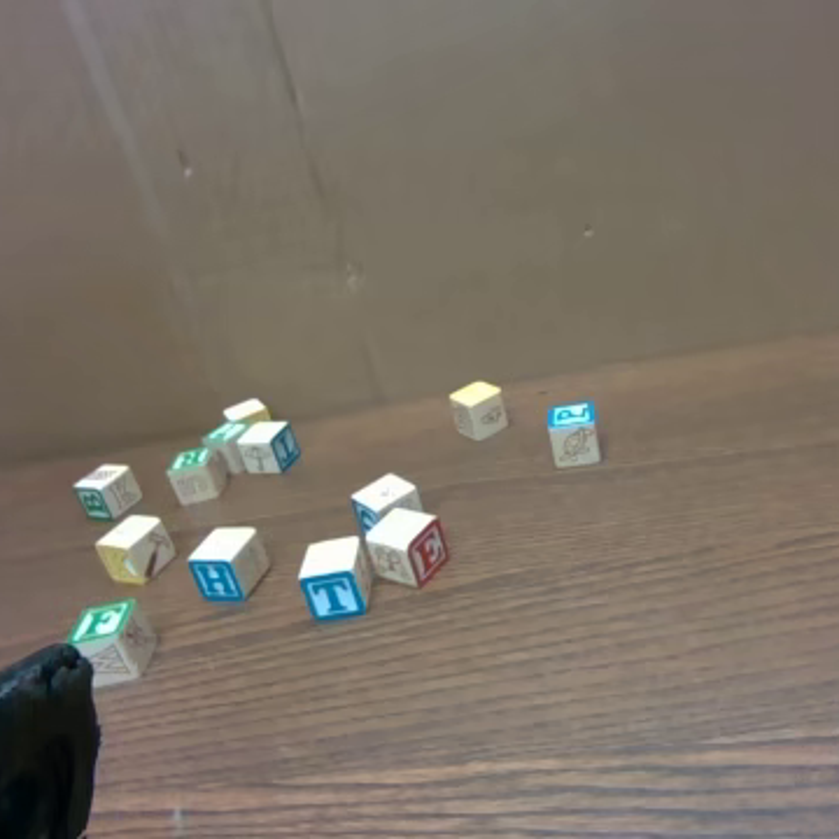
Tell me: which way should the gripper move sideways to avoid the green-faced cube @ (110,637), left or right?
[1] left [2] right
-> [2] right
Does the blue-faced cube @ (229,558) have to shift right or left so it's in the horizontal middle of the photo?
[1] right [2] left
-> [1] right
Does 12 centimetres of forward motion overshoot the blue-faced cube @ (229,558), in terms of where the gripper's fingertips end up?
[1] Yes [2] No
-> [2] No
